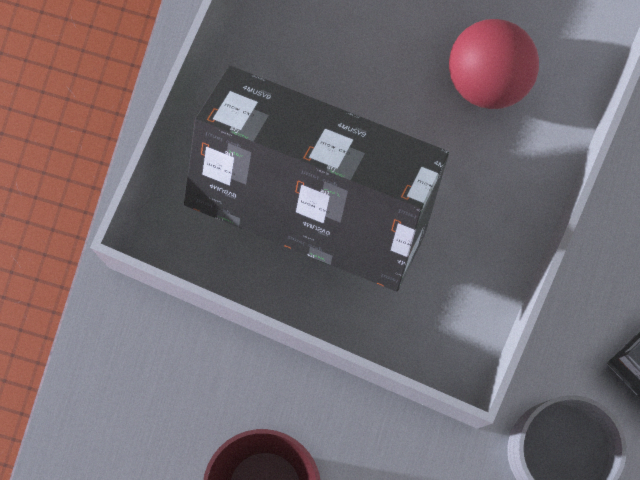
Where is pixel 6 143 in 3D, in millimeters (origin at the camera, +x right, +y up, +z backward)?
(-344, 106, -2008)

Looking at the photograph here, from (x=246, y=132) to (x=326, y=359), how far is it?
0.195 metres

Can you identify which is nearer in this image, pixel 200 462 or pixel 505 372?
pixel 505 372

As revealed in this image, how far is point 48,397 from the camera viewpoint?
1.362 m

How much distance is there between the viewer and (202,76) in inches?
54.54

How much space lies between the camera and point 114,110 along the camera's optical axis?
201.3cm

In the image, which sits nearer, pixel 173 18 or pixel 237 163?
pixel 237 163

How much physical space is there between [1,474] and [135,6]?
0.532 metres

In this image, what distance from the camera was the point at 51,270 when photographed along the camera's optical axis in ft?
6.528

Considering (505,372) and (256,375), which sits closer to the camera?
(505,372)

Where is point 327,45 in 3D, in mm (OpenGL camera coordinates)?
(6, 148, -1395)

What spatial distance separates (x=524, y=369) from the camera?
4.482ft

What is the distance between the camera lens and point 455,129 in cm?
138.7

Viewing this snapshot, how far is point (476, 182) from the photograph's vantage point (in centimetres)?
138.2

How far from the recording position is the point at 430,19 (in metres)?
1.398

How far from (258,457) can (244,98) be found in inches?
10.90

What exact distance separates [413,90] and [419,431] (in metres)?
0.258

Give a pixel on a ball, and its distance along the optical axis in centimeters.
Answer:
[494,64], 132.7 centimeters
